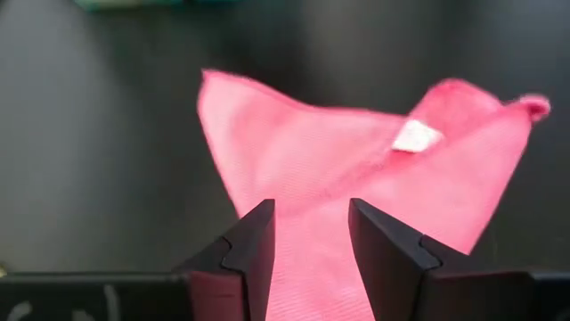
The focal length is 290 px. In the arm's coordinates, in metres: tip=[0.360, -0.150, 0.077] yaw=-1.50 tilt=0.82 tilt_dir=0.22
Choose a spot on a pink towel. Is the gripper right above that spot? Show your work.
Pink towel: at (426, 163)
Going straight down, the gripper lands at: (323, 246)
Offset right in the image ≈ 0.067 m
Offset up in the image ≈ 0.049 m
Image right, in the arm's axes = (cos(yaw), sin(yaw)) = (cos(-1.50), sin(-1.50)) = (0.071, -0.997)
Image up, in the arm's axes = (-sin(yaw), cos(yaw)) = (0.997, 0.071)
Move = offset right × image right + offset up × image up = 0.067 × (0.071, -0.997) + 0.049 × (0.997, 0.071) = (0.054, -0.063) m
New position = tip + move = (0.360, -0.150) + (0.054, -0.063) = (0.414, -0.213) m
Distance to move = √(0.054² + (-0.063)²) = 0.083 m
Lined up (within 0.02 m)? 0.083 ≥ 0.02, so no
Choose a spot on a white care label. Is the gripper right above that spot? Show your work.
White care label: at (419, 136)
Going straight down, the gripper lands at: (323, 246)
Offset right in the image ≈ 0.067 m
Offset up in the image ≈ 0.069 m
Image right, in the arm's axes = (cos(yaw), sin(yaw)) = (cos(-1.50), sin(-1.50)) = (0.071, -0.997)
Image up, in the arm's axes = (-sin(yaw), cos(yaw)) = (0.997, 0.071)
Move = offset right × image right + offset up × image up = 0.067 × (0.071, -0.997) + 0.069 × (0.997, 0.071) = (0.074, -0.062) m
New position = tip + move = (0.360, -0.150) + (0.074, -0.062) = (0.434, -0.212) m
Distance to move = √(0.074² + (-0.062)²) = 0.097 m
Lined up (within 0.02 m)? 0.097 ≥ 0.02, so no
